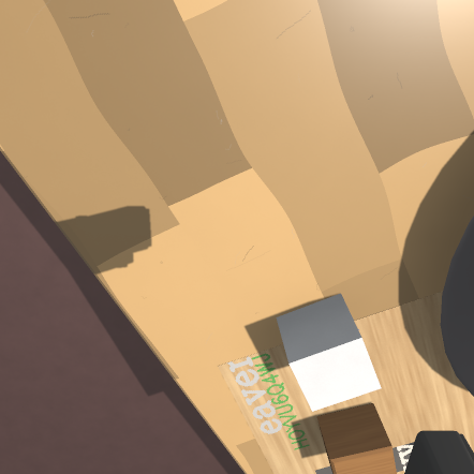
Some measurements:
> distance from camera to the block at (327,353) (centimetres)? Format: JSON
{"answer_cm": 25.7}
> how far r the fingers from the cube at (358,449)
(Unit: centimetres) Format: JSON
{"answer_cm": 20.8}
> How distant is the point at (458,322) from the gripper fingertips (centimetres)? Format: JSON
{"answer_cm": 19.6}
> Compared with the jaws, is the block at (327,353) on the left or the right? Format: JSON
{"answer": "right"}
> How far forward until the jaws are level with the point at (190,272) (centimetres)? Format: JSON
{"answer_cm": 14.7}
